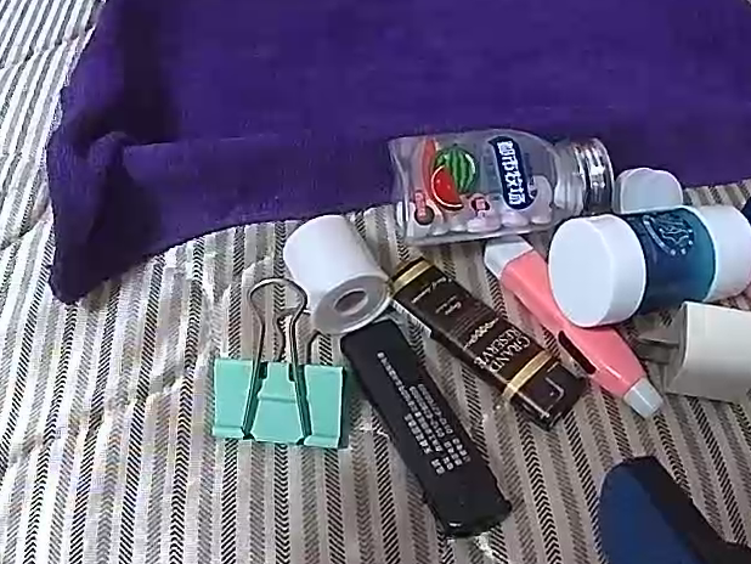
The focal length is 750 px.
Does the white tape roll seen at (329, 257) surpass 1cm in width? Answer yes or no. yes
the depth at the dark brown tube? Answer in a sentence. It's 24.3cm away.
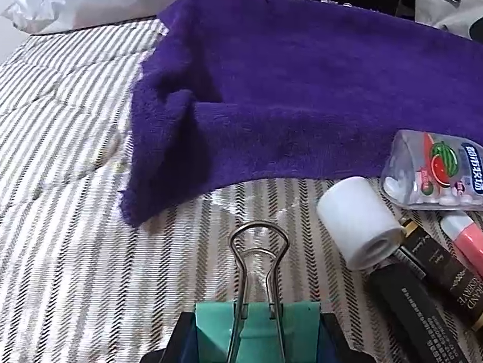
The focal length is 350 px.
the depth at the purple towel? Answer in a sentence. It's 22.5cm away.
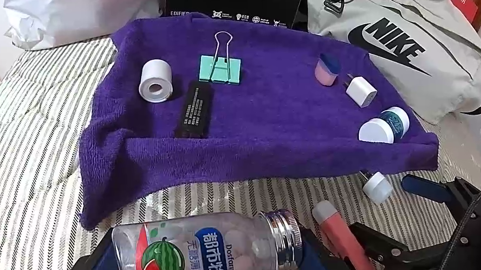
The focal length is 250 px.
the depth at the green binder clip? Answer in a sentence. It's 23.9cm away.
